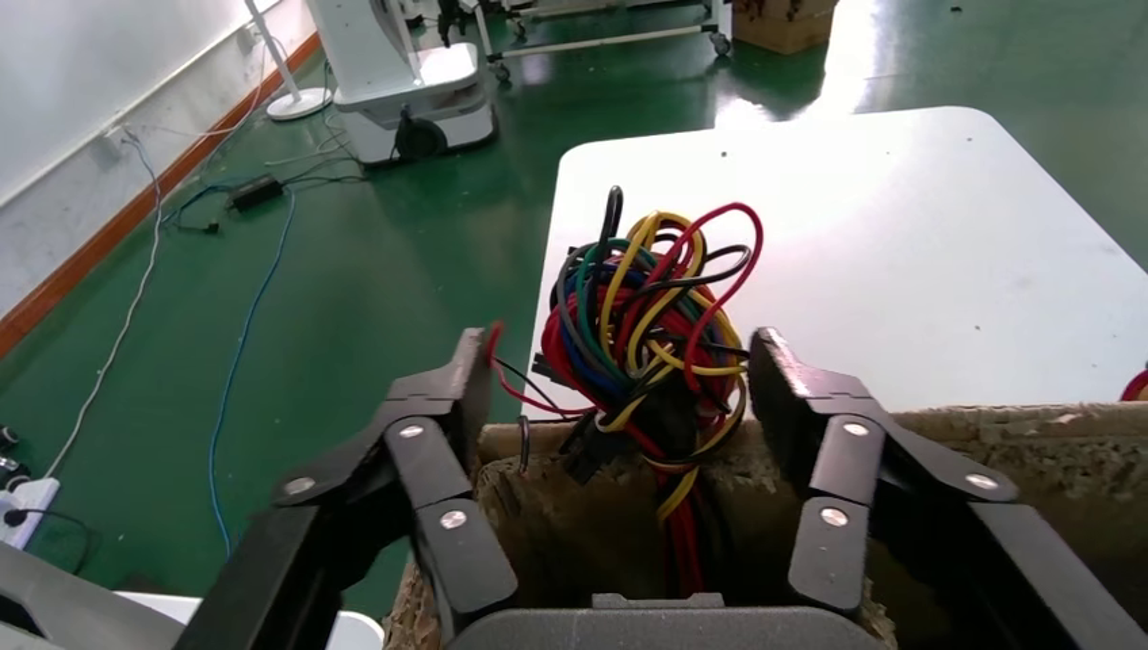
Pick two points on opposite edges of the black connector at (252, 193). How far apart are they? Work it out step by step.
Real span ≈ 20.9 cm
Edge pixels: (230, 203), (280, 181)
Span in the image = sqrt((280 - 230)^2 + (203 - 181)^2) = 55 px
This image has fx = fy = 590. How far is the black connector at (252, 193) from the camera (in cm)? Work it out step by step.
Depth = focal length * real span / span in the image = 590 * 20.9 / 55 = 224.2 cm
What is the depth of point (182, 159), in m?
2.68
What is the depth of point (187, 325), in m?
1.91
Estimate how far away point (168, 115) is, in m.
2.63
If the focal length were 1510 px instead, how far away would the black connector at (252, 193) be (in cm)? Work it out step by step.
Depth = focal length * real span / span in the image = 1510 * 20.9 / 55 = 573.8 cm
